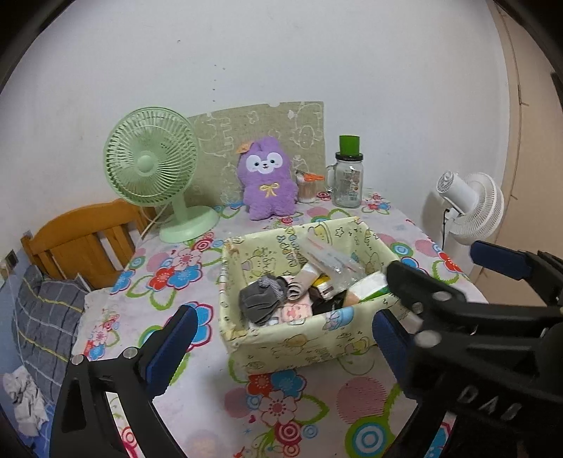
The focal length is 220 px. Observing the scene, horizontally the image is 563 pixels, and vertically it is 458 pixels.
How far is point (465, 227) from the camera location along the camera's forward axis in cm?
55.4

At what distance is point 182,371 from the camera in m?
0.22

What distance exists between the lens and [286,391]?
0.20m

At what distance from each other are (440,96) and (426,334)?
895 mm

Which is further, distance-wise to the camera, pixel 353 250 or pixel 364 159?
pixel 364 159

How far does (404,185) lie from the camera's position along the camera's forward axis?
68.2 cm

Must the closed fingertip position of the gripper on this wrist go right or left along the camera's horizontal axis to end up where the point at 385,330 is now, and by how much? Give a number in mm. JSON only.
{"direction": "right", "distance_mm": 51}

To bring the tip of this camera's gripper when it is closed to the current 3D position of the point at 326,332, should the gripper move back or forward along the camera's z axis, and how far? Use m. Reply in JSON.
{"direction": "forward", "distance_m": 0.044}

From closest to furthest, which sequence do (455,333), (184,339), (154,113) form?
1. (455,333)
2. (184,339)
3. (154,113)

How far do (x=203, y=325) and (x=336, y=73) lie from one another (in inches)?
26.93

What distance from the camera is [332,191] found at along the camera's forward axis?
1.803 ft

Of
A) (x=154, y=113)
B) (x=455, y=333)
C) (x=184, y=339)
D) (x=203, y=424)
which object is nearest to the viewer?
(x=455, y=333)

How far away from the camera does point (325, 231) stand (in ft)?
0.98

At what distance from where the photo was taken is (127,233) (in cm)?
61.8

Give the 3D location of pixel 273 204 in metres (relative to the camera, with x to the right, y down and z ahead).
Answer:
(-0.025, -0.100, 0.513)

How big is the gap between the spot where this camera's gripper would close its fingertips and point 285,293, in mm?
105

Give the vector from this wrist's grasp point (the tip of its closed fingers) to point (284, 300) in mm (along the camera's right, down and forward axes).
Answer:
(1, 25, 104)

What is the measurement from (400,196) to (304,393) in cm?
73.9

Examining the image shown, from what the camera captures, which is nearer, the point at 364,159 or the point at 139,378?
the point at 139,378

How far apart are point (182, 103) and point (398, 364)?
2.193 ft

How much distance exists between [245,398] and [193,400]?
2.53 inches

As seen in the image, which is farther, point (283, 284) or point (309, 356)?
point (283, 284)

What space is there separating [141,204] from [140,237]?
0.31 metres

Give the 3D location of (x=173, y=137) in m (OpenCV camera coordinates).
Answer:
(-0.207, -0.204, 0.332)

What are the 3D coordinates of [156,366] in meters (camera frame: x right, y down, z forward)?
(-0.049, 0.047, 0.064)

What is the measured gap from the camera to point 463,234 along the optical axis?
560mm

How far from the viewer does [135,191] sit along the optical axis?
14.10 inches
